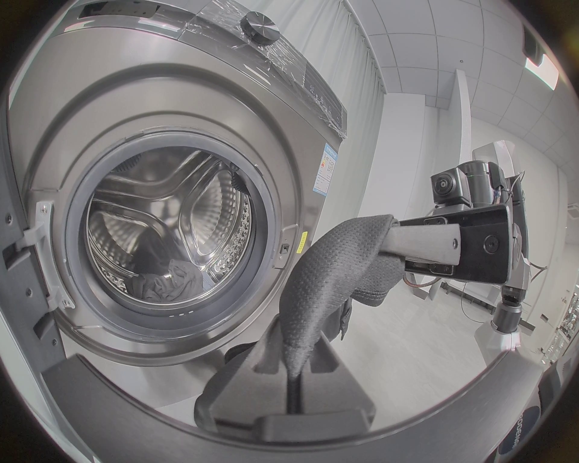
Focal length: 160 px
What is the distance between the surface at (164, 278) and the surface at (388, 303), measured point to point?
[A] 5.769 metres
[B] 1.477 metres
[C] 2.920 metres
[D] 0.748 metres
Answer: [B] 1.477 metres
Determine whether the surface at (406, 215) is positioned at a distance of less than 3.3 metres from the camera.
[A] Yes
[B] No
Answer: [A] Yes
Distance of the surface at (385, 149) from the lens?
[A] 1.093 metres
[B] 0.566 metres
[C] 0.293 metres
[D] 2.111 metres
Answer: [D] 2.111 metres
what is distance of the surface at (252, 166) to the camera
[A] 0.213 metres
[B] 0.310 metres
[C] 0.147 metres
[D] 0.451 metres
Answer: [A] 0.213 metres
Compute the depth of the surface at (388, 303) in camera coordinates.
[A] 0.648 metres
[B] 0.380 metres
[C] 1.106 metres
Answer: [C] 1.106 metres
